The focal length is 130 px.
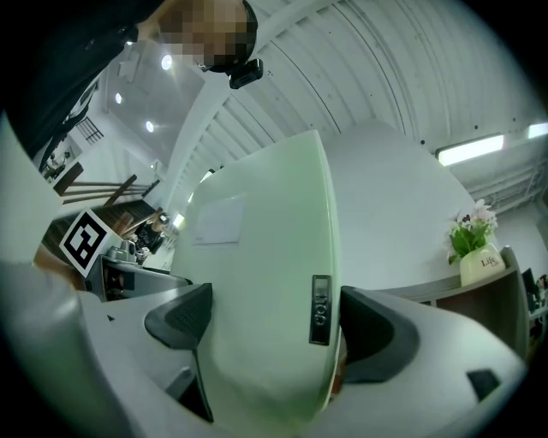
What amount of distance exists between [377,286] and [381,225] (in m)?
0.241

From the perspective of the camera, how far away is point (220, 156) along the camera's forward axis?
1.882 m

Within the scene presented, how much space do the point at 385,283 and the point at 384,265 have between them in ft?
0.202

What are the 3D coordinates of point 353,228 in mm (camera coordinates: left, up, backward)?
(-346, -46, -516)

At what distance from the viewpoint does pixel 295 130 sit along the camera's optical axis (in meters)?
1.416

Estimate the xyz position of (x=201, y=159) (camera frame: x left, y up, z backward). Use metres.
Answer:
(1.287, 1.047, -2.003)

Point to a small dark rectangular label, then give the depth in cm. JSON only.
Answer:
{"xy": [320, 310], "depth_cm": 6.3}

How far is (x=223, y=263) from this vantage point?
0.354ft

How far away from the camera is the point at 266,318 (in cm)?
7.4

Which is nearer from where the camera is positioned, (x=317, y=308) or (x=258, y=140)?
(x=317, y=308)

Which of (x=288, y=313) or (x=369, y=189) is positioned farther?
(x=369, y=189)

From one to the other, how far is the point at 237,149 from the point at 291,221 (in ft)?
6.590

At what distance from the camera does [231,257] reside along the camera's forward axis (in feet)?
0.349

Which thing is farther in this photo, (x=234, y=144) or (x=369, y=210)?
(x=234, y=144)

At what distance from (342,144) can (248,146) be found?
1215 millimetres

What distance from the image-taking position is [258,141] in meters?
1.590

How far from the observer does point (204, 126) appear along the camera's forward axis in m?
1.449

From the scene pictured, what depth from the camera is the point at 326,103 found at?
109.8cm
